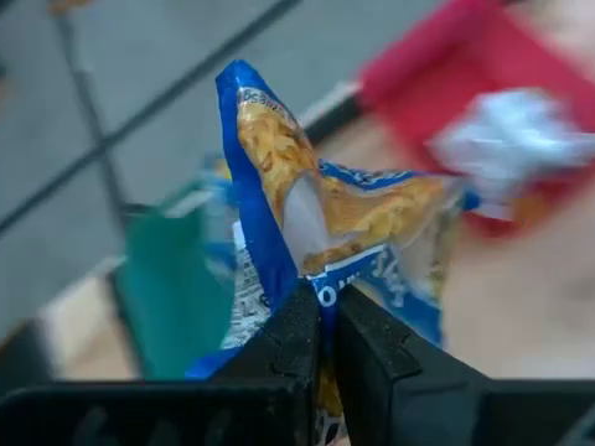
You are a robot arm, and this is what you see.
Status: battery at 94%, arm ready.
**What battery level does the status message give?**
94%

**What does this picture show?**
A dark gripper holds a crumpled blue and yellow food packet above a blurry scene with a green container and a red container.

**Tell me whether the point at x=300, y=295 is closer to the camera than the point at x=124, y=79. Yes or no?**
Yes.

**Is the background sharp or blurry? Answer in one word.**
Blurry

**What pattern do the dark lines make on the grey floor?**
The dark lines cross each other, like the joints between tiles.

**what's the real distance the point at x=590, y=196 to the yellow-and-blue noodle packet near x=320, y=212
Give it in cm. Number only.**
31.9

